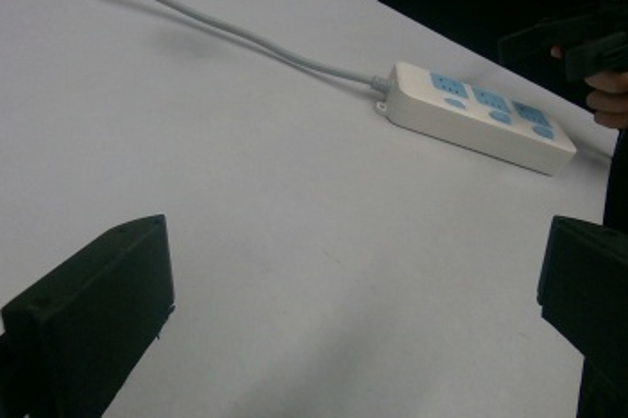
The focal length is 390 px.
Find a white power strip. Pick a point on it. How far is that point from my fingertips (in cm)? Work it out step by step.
Where the fingertips would meet: pixel (351, 229), depth ≈ 11.4 cm
White power strip: pixel (441, 108), depth ≈ 30.9 cm
Ahead = object depth − fingertip depth = 30.9 − 11.4 = 19.5 cm
Right of the fingertips ≈ 8.8 cm
Down from the fingertips ≈ -8.4 cm
Total distance = √(ahead² + right² + down²) = √(19.5² + 8.8² + (-8.4)²) = 23.0 cm
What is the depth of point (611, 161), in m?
0.42
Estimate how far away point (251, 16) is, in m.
0.39
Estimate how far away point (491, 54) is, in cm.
63.9
